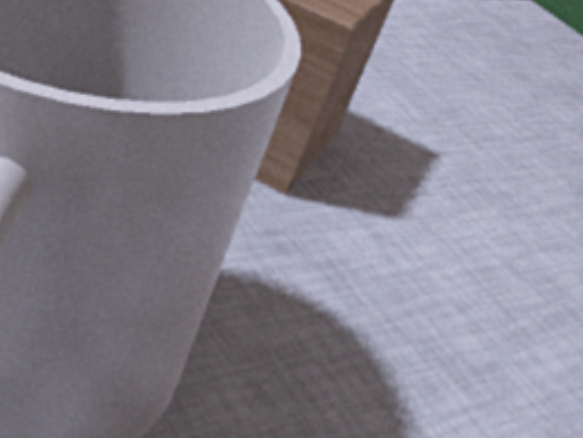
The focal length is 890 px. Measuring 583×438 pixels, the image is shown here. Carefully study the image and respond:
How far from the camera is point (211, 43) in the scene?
19.4cm

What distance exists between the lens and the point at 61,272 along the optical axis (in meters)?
0.146

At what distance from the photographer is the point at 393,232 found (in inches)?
11.72

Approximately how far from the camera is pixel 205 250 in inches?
6.46

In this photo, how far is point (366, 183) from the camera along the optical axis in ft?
1.040

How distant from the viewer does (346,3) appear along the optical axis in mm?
272

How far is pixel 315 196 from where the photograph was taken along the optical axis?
0.982 feet

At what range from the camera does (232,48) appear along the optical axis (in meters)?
0.190

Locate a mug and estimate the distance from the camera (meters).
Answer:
[75,162], 0.133 meters
